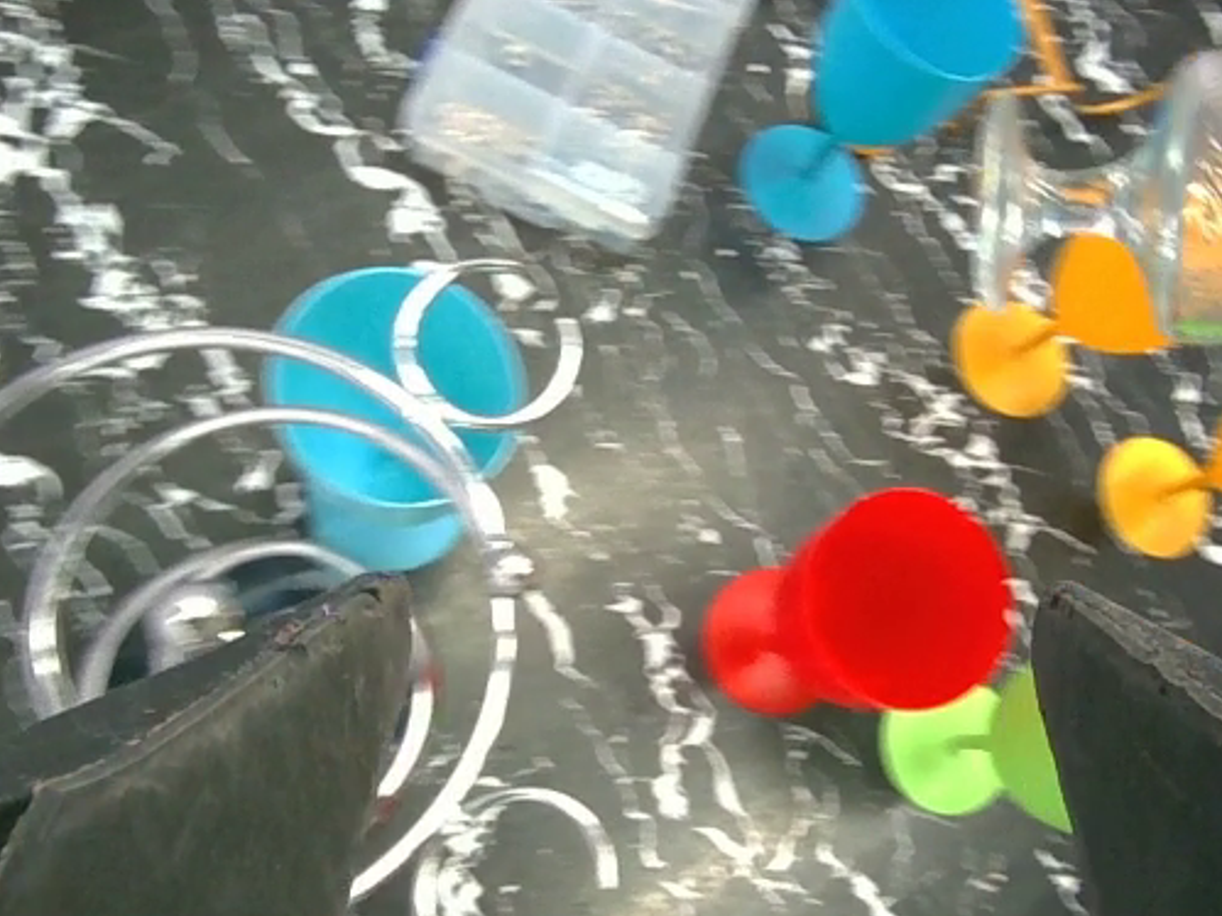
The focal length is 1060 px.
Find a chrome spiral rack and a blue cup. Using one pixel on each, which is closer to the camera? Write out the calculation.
Chrome spiral rack: pixel (170, 611), depth ~ 44.4 cm
Blue cup: pixel (922, 20), depth ~ 51.2 cm
Depths: 44.4 < 51.2
Closer: chrome spiral rack
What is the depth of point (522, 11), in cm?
54.6
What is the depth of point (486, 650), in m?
0.50
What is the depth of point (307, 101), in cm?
54.2
